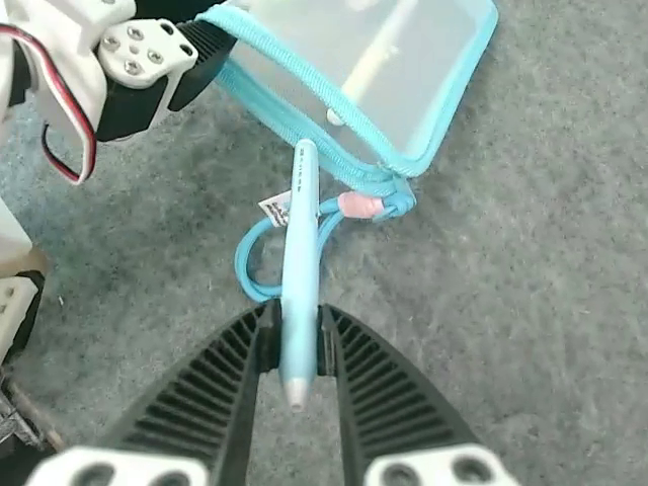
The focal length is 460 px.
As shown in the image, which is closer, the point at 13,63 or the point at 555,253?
the point at 13,63

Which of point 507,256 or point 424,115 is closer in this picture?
point 424,115

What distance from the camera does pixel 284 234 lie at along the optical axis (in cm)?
29.0

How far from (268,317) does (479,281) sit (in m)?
0.220

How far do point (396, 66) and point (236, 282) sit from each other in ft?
0.541

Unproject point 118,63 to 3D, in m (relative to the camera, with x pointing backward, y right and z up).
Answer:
(-0.156, -0.073, 0.061)

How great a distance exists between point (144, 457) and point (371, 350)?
5.4 cm

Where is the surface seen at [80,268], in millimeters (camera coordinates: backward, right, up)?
(-268, -148, -15)

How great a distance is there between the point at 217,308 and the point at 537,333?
0.210 m

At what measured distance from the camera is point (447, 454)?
75 mm

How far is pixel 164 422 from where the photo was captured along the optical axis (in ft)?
0.268

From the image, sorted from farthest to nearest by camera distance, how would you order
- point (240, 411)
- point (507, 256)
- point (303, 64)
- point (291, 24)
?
point (507, 256) > point (291, 24) > point (303, 64) > point (240, 411)

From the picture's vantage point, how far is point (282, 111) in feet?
0.715

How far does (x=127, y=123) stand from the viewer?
174 mm

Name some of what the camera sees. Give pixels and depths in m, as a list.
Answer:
- small pink bead (360, 205): 0.246 m
- slim light-blue pen (298, 252): 0.147 m

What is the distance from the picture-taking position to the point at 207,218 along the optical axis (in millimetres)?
285

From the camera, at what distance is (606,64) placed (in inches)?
13.85

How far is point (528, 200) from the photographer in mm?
322
